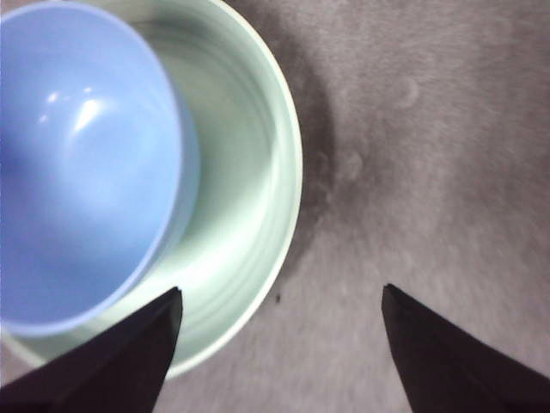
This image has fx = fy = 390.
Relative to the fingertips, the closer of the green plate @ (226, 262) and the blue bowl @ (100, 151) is the green plate.
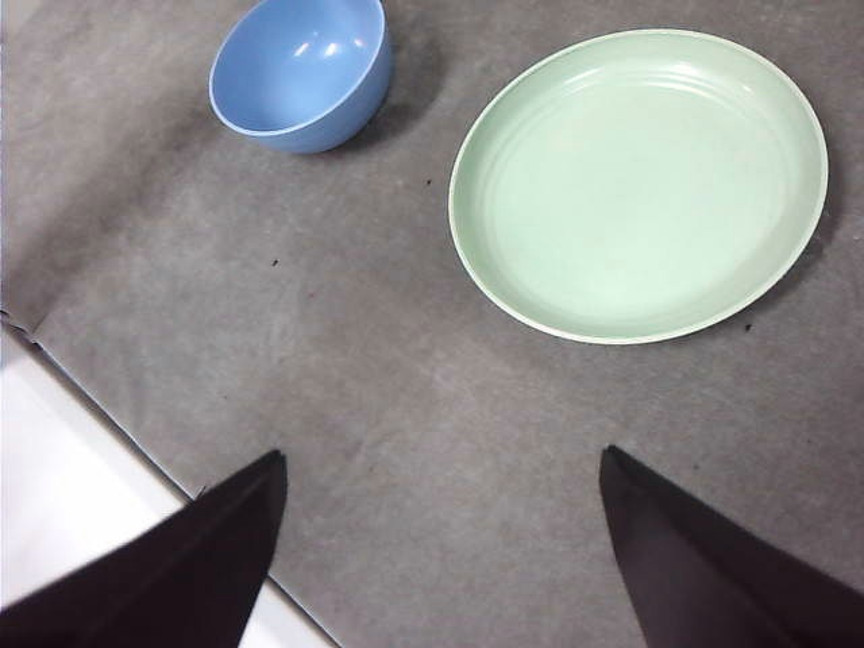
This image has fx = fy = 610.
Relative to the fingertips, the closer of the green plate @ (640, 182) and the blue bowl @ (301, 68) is the green plate.
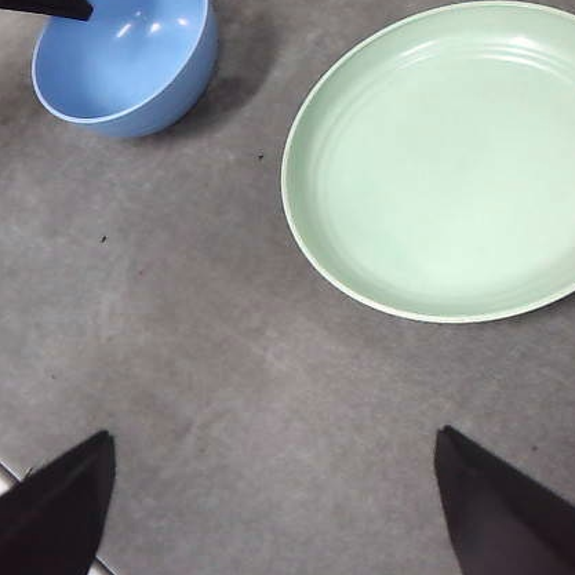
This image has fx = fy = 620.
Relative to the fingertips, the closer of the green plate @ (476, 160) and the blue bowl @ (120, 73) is the green plate.
